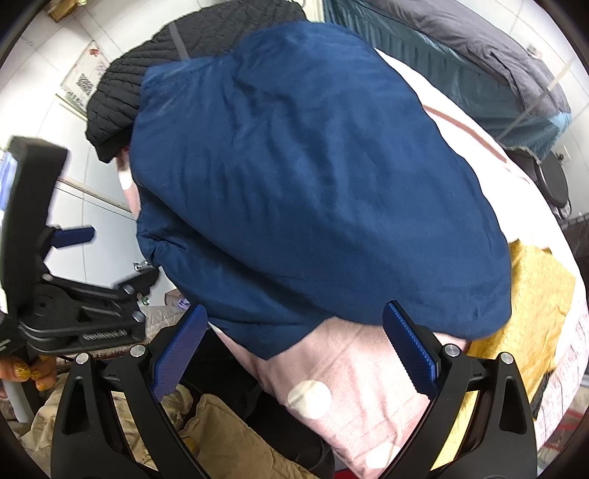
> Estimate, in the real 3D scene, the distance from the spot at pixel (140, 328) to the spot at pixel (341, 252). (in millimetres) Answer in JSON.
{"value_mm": 169}
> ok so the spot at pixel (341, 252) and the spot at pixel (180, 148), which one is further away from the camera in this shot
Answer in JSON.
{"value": "spot at pixel (180, 148)"}
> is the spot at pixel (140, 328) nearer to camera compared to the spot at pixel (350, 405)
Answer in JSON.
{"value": true}
